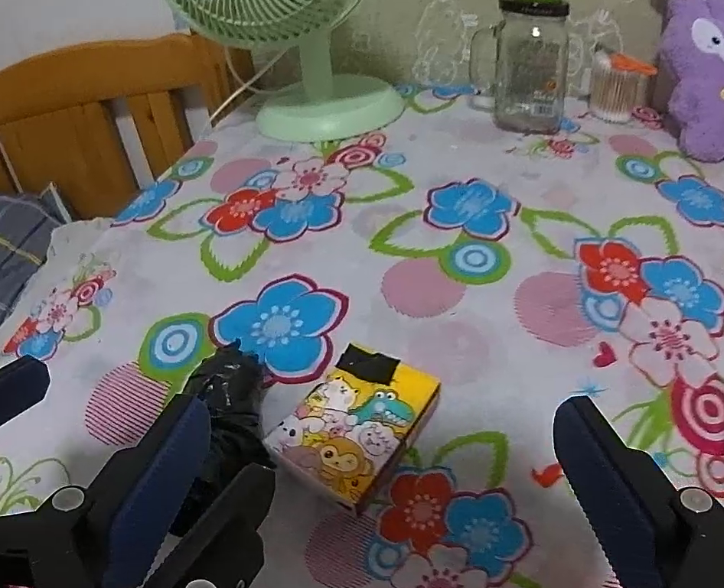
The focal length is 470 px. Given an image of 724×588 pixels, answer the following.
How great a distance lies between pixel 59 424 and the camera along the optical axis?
0.786ft

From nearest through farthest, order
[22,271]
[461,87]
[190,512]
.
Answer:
[190,512]
[461,87]
[22,271]

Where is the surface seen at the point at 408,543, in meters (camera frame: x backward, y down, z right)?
(-0.185, 0.109, 0.019)

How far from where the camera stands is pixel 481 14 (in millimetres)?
499

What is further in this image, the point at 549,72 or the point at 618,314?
the point at 549,72

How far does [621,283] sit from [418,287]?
0.138 metres

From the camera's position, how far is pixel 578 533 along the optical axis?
17.4 centimetres

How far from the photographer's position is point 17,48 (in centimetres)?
65.0

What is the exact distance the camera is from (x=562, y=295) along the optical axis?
28.0 cm

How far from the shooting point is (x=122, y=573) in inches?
2.69

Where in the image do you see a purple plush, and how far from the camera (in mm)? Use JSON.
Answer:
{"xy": [722, 84], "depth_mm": 352}

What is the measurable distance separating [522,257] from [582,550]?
19.9cm

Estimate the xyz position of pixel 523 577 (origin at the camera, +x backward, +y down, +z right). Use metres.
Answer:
(-0.164, 0.121, 0.067)

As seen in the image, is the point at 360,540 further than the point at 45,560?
Yes

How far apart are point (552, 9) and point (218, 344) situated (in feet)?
1.337

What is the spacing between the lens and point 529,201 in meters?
0.360

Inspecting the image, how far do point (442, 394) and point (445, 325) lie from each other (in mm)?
49

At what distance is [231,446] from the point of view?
7.80 inches
